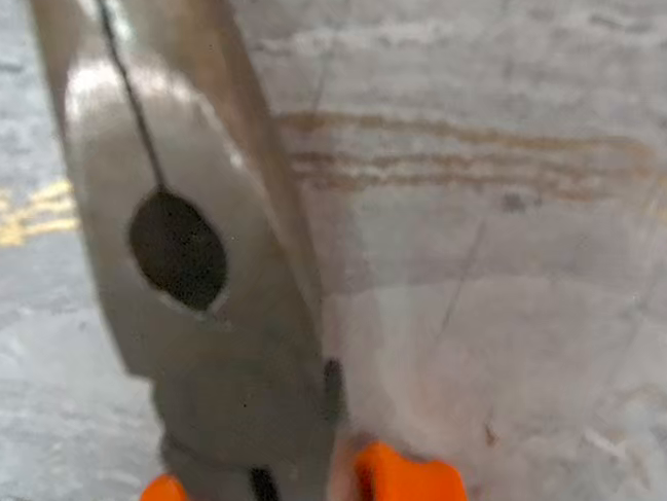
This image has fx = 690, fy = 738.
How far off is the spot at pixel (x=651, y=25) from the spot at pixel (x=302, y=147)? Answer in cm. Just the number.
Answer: 3.4
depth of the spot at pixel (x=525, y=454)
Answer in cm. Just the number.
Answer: 8.5
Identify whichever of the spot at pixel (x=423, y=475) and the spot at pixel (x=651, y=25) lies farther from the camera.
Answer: spot at pixel (x=423, y=475)
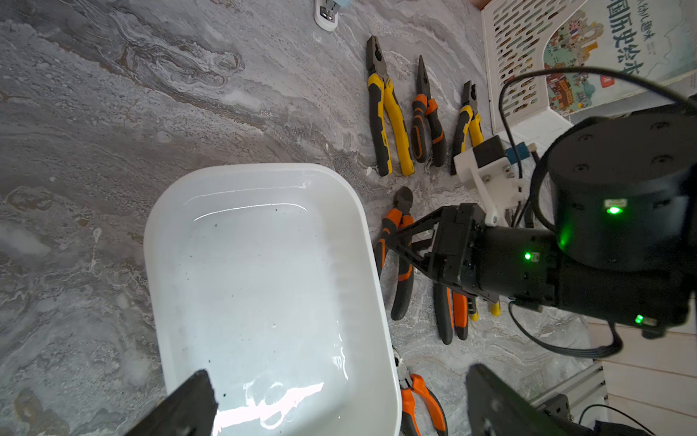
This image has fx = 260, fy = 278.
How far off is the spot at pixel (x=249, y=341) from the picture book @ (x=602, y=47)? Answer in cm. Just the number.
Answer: 61.7
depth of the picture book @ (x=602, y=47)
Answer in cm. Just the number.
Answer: 42.1
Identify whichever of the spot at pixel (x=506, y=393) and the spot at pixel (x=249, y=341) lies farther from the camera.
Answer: spot at pixel (x=249, y=341)
